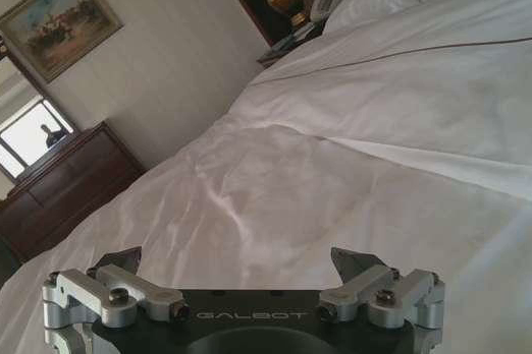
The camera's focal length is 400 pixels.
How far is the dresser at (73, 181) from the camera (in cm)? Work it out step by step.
Actual size ≈ 112.4 cm
Edges: (4, 240), (120, 142)
Size in the image = sqrt((120 - 4)^2 + (240 - 142)^2) = 152 px
Distance from the camera = focal length * actual size / size in the image = 400 * 112.4 / 152 = 295.8 cm
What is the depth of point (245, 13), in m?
3.561
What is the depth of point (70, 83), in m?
3.319
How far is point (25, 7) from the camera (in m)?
3.148
